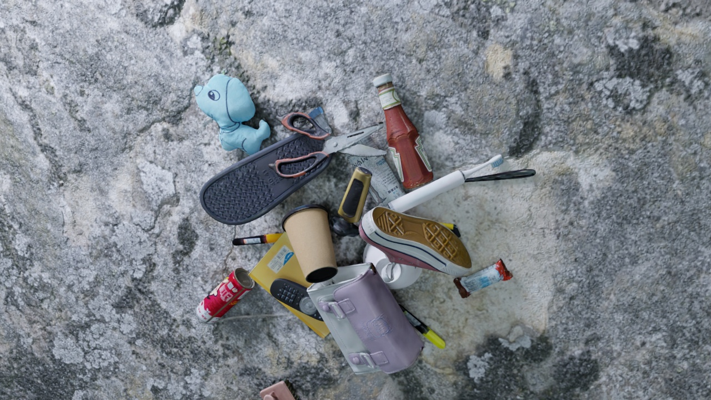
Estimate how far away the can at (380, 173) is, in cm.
93.7
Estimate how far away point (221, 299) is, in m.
1.038
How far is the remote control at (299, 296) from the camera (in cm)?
101.9
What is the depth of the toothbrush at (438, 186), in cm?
90.1
